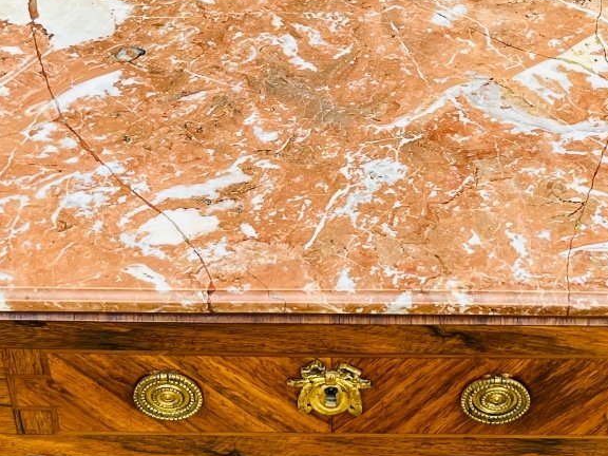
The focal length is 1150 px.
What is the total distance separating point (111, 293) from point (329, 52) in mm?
526

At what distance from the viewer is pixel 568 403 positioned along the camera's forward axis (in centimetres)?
139

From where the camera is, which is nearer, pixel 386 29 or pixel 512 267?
pixel 512 267

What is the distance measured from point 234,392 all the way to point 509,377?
0.33m

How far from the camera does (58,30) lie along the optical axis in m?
1.66

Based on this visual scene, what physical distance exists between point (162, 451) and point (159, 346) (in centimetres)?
18

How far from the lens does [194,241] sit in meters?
1.35

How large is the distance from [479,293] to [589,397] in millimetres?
227

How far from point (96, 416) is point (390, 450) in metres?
0.37

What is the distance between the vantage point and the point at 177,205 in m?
1.40

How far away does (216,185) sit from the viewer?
1.42m

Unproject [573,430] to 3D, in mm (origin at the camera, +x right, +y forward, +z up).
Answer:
(336, 1415, -252)

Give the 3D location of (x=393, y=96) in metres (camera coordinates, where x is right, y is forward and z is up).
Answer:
(0.12, 1.55, 0.18)

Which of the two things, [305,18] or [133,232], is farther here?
[305,18]

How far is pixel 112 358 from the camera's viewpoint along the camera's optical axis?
137 centimetres

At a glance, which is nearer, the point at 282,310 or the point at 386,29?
the point at 282,310

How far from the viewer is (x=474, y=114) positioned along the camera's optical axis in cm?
152

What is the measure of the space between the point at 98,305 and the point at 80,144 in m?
0.28

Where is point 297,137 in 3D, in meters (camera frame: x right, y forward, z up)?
(-0.01, 1.49, 0.12)

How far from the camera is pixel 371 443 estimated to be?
4.74 feet

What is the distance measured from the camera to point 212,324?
133 cm
